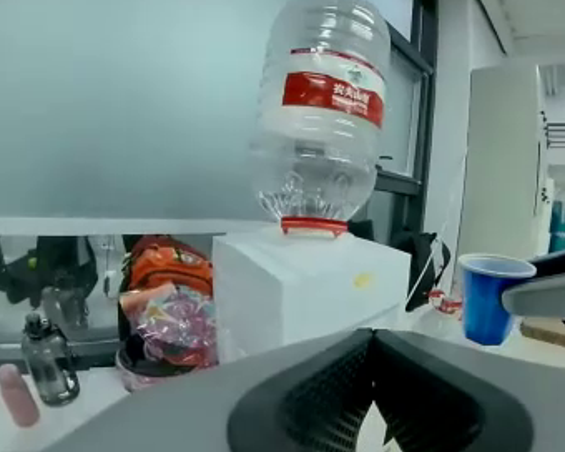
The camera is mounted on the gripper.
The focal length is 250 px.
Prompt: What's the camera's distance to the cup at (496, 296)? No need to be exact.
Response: 15cm

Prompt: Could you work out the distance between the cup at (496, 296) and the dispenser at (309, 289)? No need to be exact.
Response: 21cm

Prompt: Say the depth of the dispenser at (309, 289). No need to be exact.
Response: 30cm

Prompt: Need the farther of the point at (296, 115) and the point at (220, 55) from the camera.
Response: The point at (220, 55)

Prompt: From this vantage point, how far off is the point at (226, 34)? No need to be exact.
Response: 76cm

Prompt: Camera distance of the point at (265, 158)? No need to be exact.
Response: 40cm

